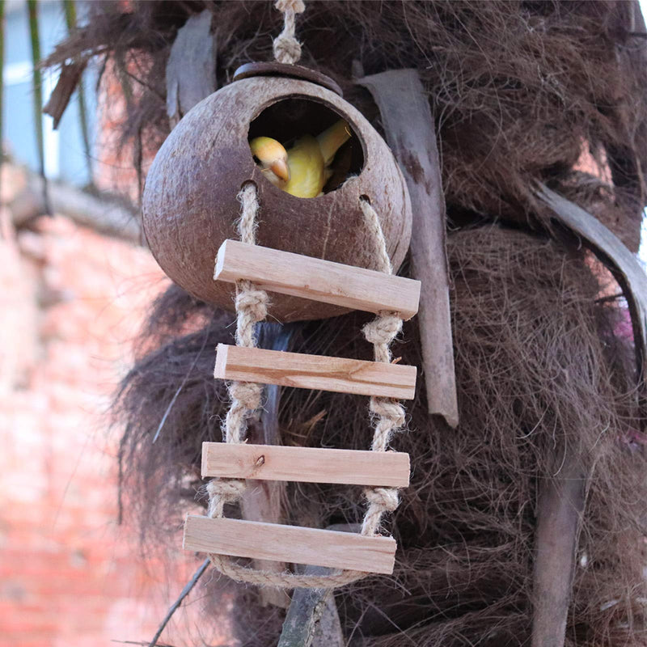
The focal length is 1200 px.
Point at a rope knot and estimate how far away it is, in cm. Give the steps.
Position in the image: (382, 329)
Edge pixels: (365, 336), (401, 320)
Size in pixels = sqrt((401 - 365)^2 + (336 - 320)^2) = 39 px
Actual size: about 2.0 cm
Distance = focal length * actual size / size in pixels = 1200 * 2.0 / 39 = 61.5 cm
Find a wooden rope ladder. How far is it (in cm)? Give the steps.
Position in the image: (314, 377)
Edge pixels: (291, 587), (362, 202)
Size in pixels = sqrt((362 - 291)^2 + (587 - 202)^2) = 391 px
Actual size: about 18.7 cm
Distance = focal length * actual size / size in pixels = 1200 * 18.7 / 391 = 57.4 cm
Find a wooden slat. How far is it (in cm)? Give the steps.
Position in the image: (290, 544)
Edge pixels: (185, 531), (394, 556)
Size in pixels = sqrt((394 - 185)^2 + (556 - 531)^2) = 210 px
Actual size: about 9.9 cm
Distance = focal length * actual size / size in pixels = 1200 * 9.9 / 210 = 56.6 cm
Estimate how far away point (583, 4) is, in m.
0.76
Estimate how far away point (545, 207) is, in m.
0.76
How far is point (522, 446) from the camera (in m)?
0.71
